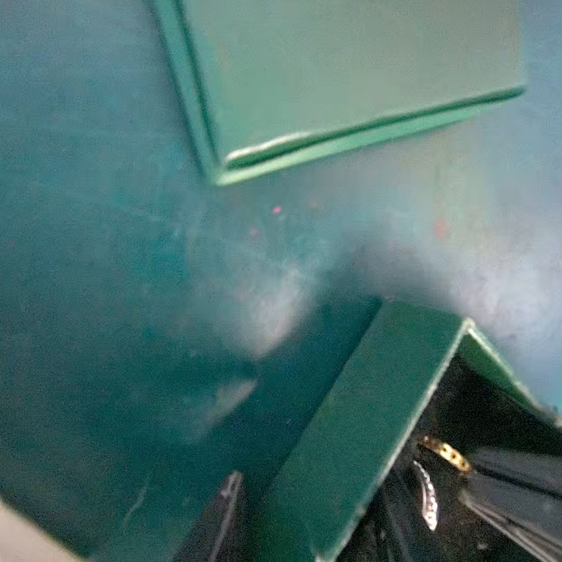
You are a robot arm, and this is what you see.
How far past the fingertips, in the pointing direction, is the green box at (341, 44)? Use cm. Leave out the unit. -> 1.8
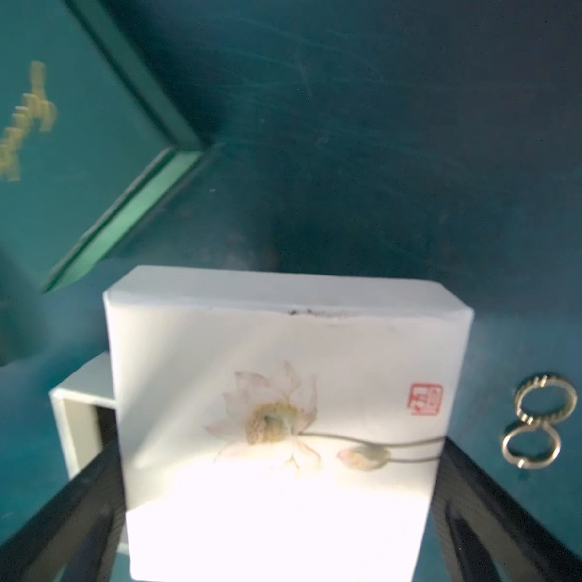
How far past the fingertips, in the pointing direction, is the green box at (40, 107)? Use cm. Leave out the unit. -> 5.6
